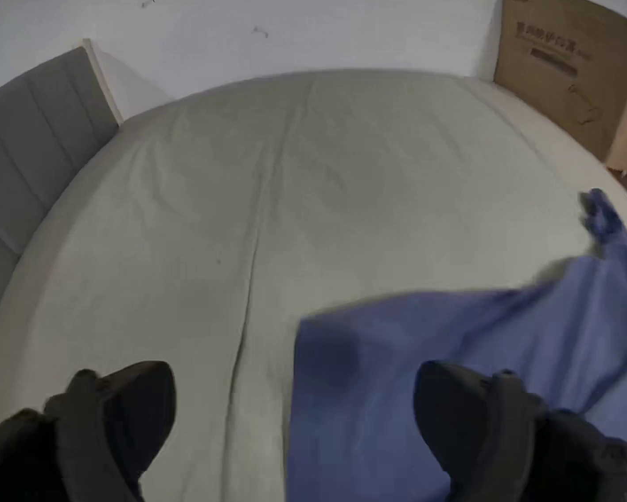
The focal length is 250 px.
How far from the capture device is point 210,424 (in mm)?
142

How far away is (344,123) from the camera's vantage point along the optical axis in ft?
1.32

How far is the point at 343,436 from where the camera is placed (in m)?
0.13

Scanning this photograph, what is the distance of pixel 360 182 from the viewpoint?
292 mm

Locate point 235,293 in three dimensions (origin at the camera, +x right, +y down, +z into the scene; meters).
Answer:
(-0.067, 0.037, 0.210)

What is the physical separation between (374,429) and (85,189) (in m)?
0.63

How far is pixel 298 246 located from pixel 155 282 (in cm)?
15.2

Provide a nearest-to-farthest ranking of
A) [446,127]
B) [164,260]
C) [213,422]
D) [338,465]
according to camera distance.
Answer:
[338,465]
[213,422]
[164,260]
[446,127]

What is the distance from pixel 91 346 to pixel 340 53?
0.96m

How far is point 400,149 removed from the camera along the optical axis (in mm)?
340

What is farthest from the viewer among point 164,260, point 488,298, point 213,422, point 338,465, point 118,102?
point 118,102

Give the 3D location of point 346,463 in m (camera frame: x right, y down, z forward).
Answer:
(0.023, 0.131, 0.120)

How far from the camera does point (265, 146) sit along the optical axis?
14.59 inches

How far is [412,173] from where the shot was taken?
0.986ft

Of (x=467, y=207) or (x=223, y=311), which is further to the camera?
(x=467, y=207)

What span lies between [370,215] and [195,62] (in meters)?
0.82

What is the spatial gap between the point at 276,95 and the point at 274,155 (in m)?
0.32

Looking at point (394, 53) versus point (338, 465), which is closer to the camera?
point (338, 465)

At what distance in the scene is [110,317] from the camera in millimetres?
198

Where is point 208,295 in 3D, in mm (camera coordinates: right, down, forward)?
(-93, 40, 210)

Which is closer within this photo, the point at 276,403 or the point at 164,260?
the point at 276,403

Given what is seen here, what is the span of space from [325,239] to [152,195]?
10.71 inches

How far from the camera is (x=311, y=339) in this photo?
0.585 feet
